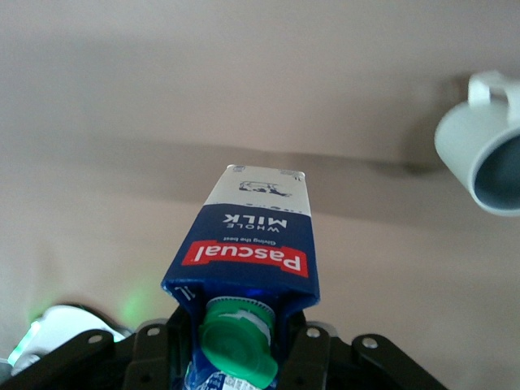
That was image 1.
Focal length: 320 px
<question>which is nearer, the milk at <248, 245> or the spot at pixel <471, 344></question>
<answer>The milk at <248, 245>.</answer>
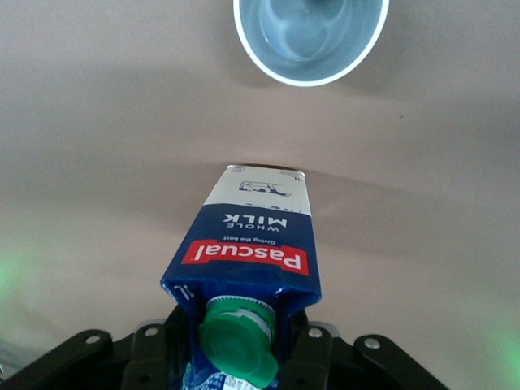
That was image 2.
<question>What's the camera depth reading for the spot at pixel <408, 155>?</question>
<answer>29.3 cm.</answer>
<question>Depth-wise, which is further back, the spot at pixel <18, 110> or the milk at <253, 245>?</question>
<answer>The spot at pixel <18, 110>.</answer>
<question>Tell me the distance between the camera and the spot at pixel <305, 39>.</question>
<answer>25.4 cm.</answer>
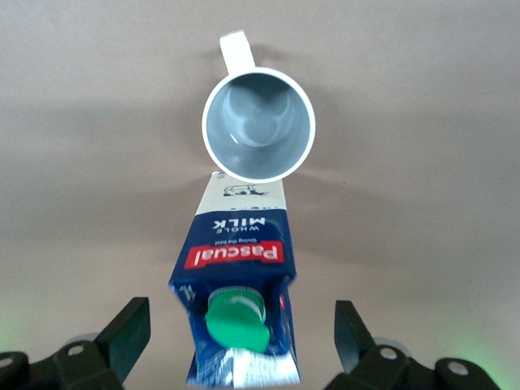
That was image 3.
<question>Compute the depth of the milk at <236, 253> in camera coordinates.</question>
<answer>16.7 cm.</answer>
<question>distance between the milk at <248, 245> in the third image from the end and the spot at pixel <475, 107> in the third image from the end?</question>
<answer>27.7 cm.</answer>
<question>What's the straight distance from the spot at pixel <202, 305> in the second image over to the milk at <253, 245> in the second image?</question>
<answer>3.5 cm.</answer>
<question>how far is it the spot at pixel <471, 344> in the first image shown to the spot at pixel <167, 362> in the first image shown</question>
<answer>57.2 cm.</answer>
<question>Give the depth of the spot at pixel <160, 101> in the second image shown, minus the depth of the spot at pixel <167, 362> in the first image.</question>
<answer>20.1 cm.</answer>
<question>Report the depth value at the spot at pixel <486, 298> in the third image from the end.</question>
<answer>44.8 cm.</answer>
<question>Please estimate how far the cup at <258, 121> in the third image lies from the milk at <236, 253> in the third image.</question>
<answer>18.2 cm.</answer>
